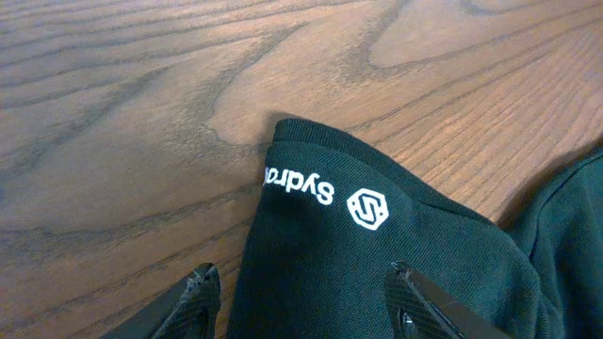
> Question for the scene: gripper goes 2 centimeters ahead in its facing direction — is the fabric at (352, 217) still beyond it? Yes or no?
yes
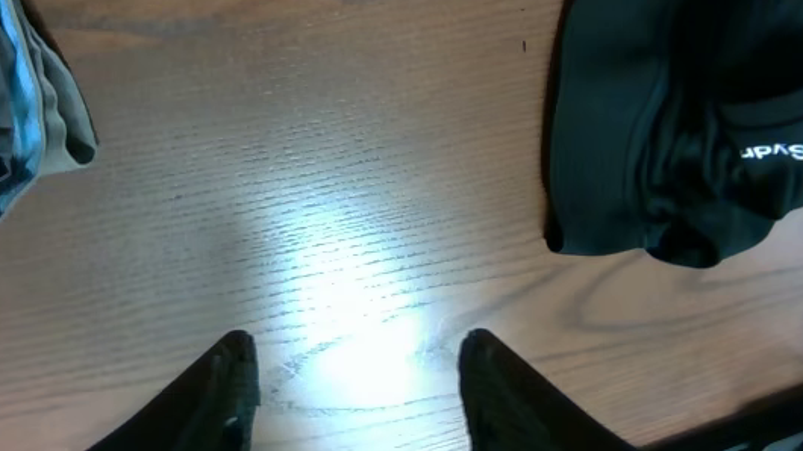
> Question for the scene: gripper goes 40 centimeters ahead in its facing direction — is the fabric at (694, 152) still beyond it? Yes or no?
no
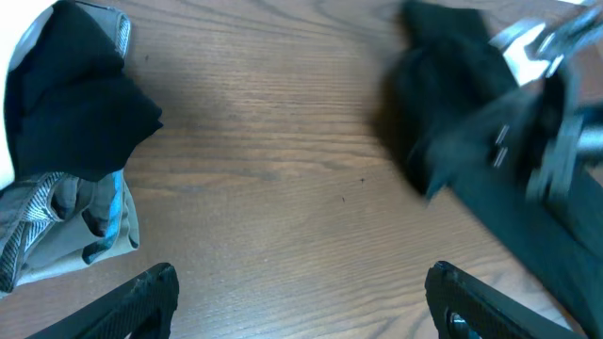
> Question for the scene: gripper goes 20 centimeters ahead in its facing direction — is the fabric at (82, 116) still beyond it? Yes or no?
no
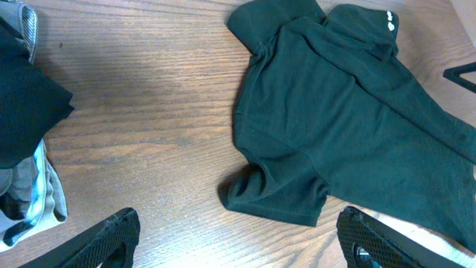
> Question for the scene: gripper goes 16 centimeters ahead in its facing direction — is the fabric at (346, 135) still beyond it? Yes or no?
yes
